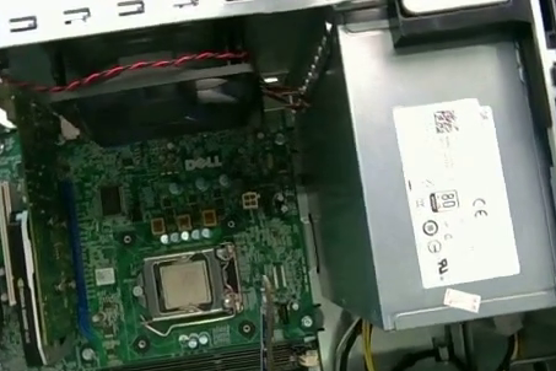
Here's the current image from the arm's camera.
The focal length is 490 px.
Would the CPU socket appear on the right or left if this photo were shown mirrored? -> Right.
Would the centre of the photo get closer to the CPU socket if the CPU socket were nudged slightly leftward? -> No.
Once the photo is flipped top to bottom, which side of the frame holds the green motherboard at (155, 238), left or right? -> Left.
For the shortest reach from an image edge to the green motherboard at (155, 238), should the arm enter from the left or right edge? -> Left.
